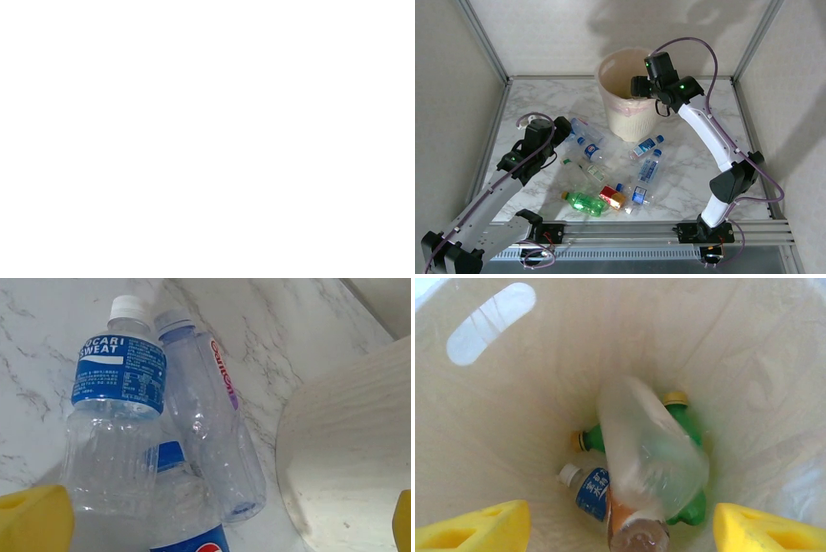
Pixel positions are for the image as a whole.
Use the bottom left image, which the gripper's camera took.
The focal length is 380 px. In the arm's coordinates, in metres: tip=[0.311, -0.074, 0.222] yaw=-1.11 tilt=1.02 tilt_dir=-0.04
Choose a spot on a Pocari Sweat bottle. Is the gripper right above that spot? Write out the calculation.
Pocari Sweat bottle: pixel (116, 410)
Going straight down, the gripper lands at: (44, 508)
Offset right in the image ≈ 0.023 m
Offset up in the image ≈ 0.062 m
Image right, in the arm's axes = (cos(yaw), sin(yaw)) = (cos(-1.11), sin(-1.11)) = (0.445, -0.896)
Image up, in the arm's axes = (-sin(yaw), cos(yaw)) = (0.896, 0.445)
Move = offset right × image right + offset up × image up = 0.023 × (0.445, -0.896) + 0.062 × (0.896, 0.445) = (0.066, 0.007) m
New position = tip + move = (0.311, -0.074) + (0.066, 0.007) = (0.377, -0.067) m
Length of the move = √(0.066² + 0.007²) = 0.066 m
Lined up (within 0.02 m)? 0.066 ≥ 0.02, so no
